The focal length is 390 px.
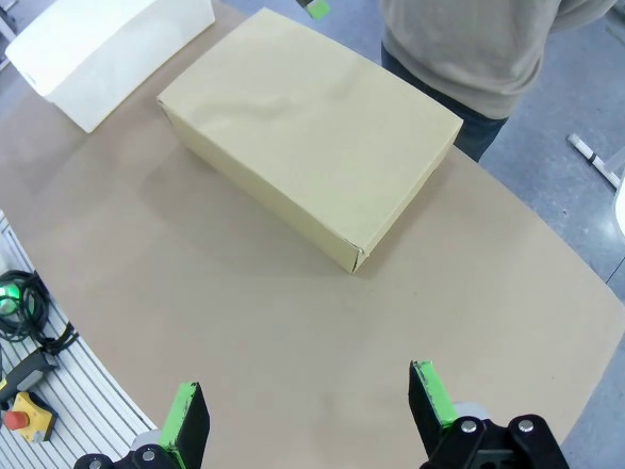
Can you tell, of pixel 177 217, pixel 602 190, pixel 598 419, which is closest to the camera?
pixel 177 217

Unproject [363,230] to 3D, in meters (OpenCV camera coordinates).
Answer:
(0.054, -0.004, 0.403)

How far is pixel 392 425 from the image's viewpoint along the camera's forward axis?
1.477 ft

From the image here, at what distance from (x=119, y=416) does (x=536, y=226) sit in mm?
772

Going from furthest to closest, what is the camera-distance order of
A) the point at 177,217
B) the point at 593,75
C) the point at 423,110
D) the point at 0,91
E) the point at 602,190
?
the point at 0,91 → the point at 593,75 → the point at 602,190 → the point at 177,217 → the point at 423,110

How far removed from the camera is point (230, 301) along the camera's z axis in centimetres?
50.7

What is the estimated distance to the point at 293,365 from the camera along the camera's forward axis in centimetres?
47.9

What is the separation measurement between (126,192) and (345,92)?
1.211ft

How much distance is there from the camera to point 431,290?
501mm

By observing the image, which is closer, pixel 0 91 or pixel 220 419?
pixel 220 419

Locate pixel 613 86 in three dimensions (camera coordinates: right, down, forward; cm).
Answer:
(177.7, -88.6, 166.1)

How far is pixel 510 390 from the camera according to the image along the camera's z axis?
0.454 metres

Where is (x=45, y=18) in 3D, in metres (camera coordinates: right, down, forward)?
(-0.513, -0.424, 0.534)

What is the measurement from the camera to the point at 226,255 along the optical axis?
0.527 m

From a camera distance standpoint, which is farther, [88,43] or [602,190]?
[602,190]

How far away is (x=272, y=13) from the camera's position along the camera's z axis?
19.83 inches

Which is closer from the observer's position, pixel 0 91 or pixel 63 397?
pixel 63 397

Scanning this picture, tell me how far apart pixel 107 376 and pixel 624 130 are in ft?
8.058

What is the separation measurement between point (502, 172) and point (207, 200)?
4.541 ft

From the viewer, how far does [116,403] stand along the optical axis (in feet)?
1.945

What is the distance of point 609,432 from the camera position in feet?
3.737

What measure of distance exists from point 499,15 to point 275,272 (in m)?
0.539

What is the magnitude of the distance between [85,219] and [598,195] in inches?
77.11
